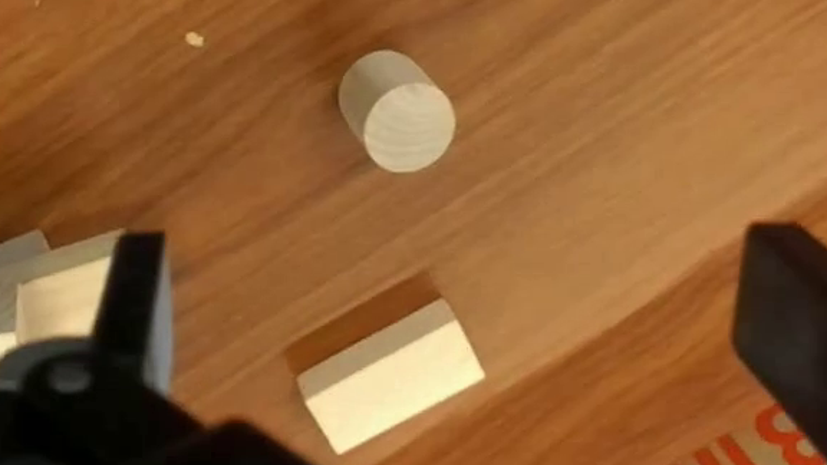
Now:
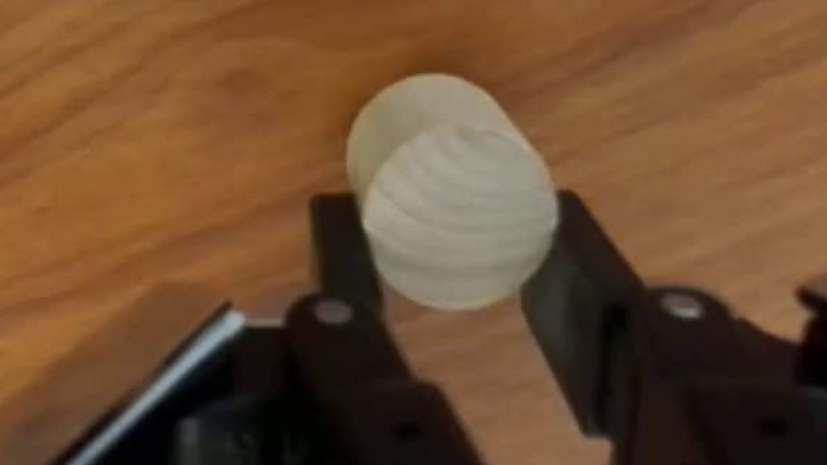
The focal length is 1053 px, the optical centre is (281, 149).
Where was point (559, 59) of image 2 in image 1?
[496, 56]
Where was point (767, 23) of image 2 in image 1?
[598, 17]
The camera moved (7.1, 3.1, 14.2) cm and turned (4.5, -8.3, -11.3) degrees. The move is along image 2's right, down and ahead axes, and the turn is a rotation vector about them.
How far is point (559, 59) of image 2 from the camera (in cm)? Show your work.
In image 1: (496, 56)
Lens distortion: small
With the camera's turn undone = (496, 56) rotated by (-4.5, 8.3, 11.3) degrees = (666, 197)
Parallax in y = 197 - 59 = 138 px
Pixels from centre = 197 - 149 = 48 px
Depth = (focal length * move down - pixels from centre * move ahead) / parallax = (1053 * 3.1 - 48 * 14.2) / 138 = (3264.3 - 681.6) / 138 = 2582.7 / 138 = 18.7 cm
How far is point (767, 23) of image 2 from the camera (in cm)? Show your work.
In image 1: (598, 17)
Lens distortion: small
With the camera's turn undone = (598, 17) rotated by (-4.5, 8.3, 11.3) degrees = (783, 178)
Parallax in y = 178 - 23 = 155 px
Pixels from centre = 178 - 149 = 29 px
Depth = (focal length * move down - pixels from centre * move ahead) / parallax = (1053 * 3.1 - 29 * 14.2) / 155 = (3264.3 - 411.8) / 155 = 2852.5 / 155 = 18.4 cm
